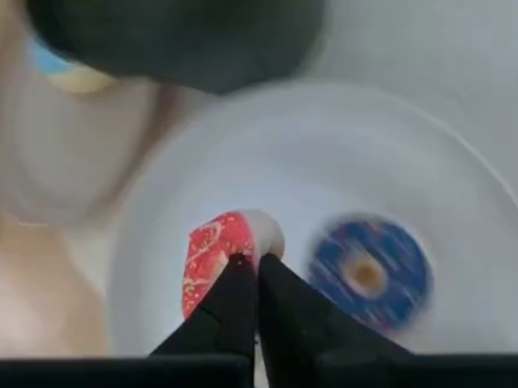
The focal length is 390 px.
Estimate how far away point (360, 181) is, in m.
0.172
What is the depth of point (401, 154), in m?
0.162
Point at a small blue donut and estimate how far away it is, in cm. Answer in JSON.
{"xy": [368, 242], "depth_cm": 15.2}
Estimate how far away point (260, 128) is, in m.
0.194
